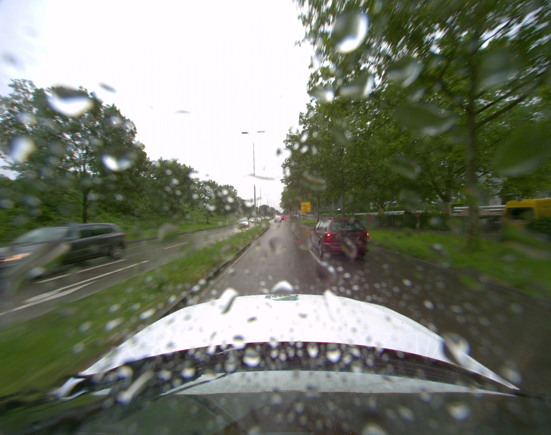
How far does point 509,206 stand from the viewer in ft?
43.7

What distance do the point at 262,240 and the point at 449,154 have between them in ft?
37.0

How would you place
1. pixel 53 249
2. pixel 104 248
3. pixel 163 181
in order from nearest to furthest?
pixel 53 249 < pixel 104 248 < pixel 163 181

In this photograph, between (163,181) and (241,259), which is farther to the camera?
(163,181)

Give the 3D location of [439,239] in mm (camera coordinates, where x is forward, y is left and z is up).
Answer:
(10687, -8285, -1170)

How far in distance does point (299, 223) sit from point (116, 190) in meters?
42.2

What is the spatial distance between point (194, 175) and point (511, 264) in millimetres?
35386

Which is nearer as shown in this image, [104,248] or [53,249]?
[53,249]

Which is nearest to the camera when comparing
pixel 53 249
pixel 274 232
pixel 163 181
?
pixel 53 249

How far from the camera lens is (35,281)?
6.22m

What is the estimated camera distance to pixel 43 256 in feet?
21.0

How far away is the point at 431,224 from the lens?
1868cm

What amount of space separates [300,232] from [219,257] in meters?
49.4

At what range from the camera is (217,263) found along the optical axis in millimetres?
6062

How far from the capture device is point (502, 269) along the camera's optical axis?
4628mm

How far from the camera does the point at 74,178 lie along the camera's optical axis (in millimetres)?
15379

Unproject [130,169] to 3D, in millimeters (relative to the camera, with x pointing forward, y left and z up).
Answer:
(18302, 13219, 4106)

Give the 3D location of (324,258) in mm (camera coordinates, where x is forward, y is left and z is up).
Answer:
(7280, -1588, -1486)

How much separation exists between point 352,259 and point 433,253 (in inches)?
98.4

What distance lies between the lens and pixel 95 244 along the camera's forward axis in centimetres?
782

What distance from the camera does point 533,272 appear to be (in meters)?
4.36

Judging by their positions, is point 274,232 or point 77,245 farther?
point 274,232

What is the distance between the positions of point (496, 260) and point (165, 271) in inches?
323
